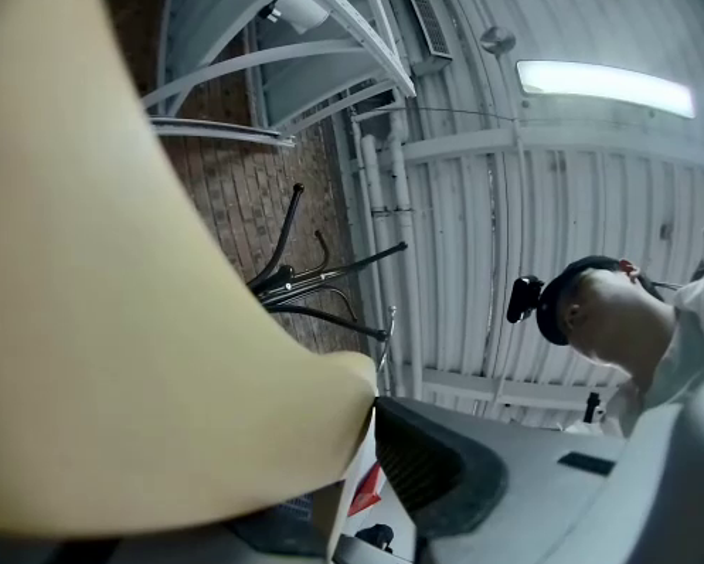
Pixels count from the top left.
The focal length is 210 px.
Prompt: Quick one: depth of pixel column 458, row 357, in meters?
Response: 1.81

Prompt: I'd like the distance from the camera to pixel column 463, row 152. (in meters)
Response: 1.21

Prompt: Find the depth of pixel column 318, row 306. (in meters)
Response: 1.25

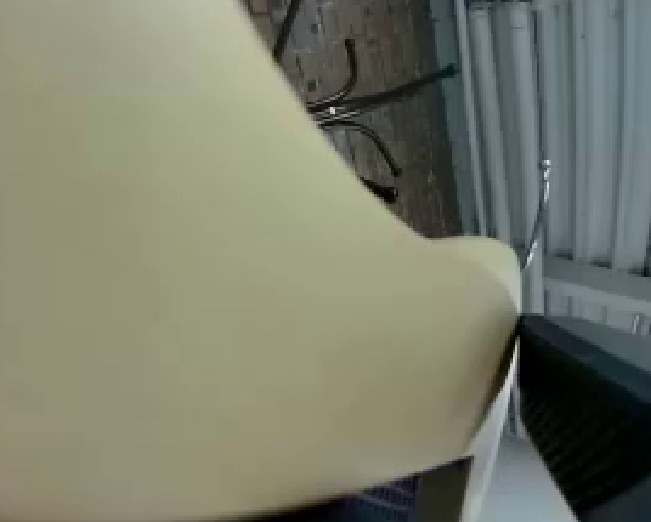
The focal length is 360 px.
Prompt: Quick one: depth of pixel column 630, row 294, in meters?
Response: 1.57

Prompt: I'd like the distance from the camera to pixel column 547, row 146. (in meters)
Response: 1.56

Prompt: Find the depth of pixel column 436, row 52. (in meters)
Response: 1.37

